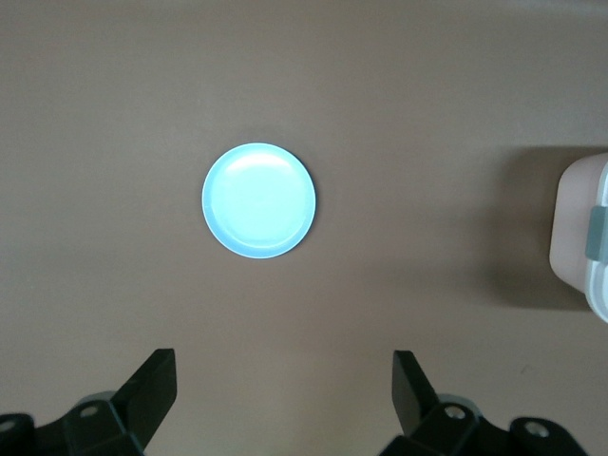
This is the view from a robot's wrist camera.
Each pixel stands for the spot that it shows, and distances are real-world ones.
(1) For the log: distance between pixel (159, 293) and pixel (477, 186)?
Solution: 0.564m
(2) Quick one: depth of pixel (349, 248)?
Solution: 0.608m
(3) In this image, is pixel (397, 387) over 0.3m away from the camera? Return a boolean.
Solution: false
(4) Depth reading at pixel (477, 186)?
Solution: 0.575m
(5) how far away is pixel (214, 324) from the camera in this shot
Solution: 0.650m
